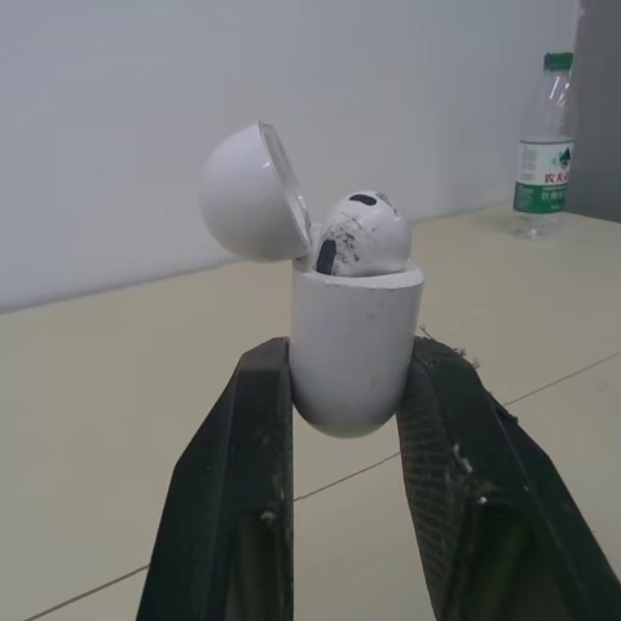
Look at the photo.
> Estimate the camera's range to the lid located at (254, 210). Answer in centimetres.
7.1cm.
> width of the lid located at (254, 210), in centimetres?
1.5cm.
